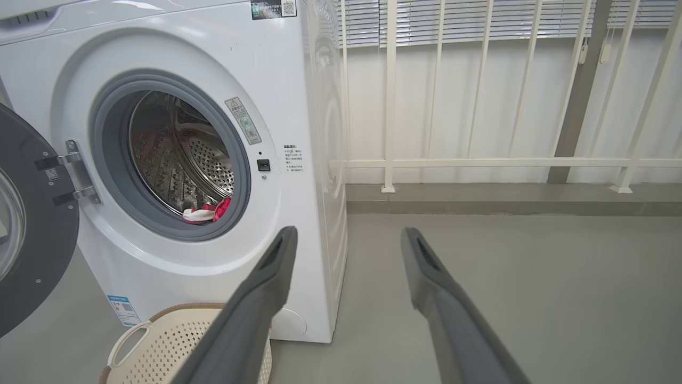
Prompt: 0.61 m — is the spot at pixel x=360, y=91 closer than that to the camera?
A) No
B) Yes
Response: A

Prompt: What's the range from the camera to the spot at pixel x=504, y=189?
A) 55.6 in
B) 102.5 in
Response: A

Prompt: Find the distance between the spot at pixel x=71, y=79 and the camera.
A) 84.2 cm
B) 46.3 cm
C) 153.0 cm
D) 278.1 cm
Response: B

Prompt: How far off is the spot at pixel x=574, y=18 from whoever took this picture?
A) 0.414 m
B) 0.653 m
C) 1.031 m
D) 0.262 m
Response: C

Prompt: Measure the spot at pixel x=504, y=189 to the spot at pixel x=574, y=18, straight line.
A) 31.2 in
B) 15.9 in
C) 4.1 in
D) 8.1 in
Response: A

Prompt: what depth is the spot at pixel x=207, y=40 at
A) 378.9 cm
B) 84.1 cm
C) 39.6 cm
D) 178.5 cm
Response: C

